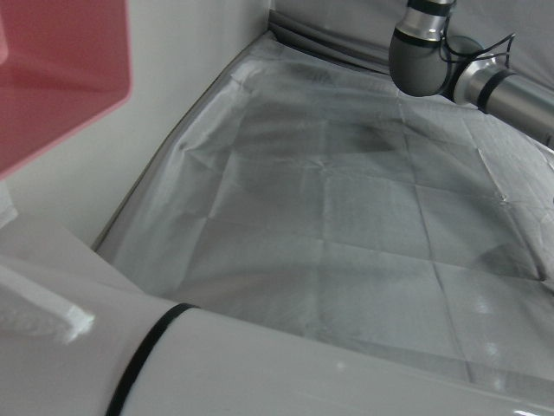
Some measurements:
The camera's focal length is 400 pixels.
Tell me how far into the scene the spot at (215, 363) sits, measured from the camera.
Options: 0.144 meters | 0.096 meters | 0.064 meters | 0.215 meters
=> 0.215 meters
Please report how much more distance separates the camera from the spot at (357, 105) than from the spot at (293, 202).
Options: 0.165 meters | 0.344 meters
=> 0.344 meters
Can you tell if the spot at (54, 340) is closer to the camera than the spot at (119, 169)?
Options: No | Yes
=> Yes
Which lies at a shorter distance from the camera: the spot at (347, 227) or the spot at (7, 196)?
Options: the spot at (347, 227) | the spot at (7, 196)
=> the spot at (7, 196)
